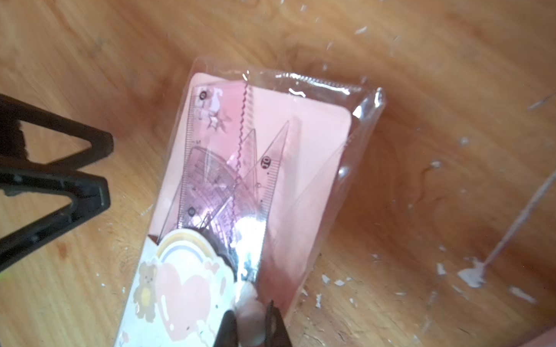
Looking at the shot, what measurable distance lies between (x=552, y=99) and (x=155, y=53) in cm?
27.3

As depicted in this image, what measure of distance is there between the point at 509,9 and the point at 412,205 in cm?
11.7

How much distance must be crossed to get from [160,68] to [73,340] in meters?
0.236

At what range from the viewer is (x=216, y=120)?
0.379ft

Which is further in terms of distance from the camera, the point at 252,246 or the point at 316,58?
the point at 316,58

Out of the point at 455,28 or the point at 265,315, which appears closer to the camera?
the point at 265,315

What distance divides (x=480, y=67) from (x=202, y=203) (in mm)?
171

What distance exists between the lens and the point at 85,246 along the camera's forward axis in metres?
0.215

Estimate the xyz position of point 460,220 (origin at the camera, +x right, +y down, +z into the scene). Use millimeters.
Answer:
(99, 24, 152)

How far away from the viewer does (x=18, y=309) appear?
8.89 inches

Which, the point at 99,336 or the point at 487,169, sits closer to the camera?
the point at 487,169

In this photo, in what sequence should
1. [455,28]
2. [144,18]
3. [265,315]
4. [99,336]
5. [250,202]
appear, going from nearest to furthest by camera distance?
[265,315], [250,202], [455,28], [99,336], [144,18]

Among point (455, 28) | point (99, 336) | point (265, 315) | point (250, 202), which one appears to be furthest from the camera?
point (99, 336)

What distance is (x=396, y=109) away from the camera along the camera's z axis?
0.168 m

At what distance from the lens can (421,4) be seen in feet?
0.571

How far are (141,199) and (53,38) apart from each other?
223mm

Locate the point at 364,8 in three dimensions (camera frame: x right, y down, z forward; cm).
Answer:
(5.7, -10.4, 18.3)

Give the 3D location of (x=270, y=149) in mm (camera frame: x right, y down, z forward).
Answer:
(-4, -10, 115)

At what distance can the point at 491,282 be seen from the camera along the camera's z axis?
14.5 centimetres

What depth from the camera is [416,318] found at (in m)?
0.150

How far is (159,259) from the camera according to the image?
0.117 meters

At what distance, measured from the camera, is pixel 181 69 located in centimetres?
21.5
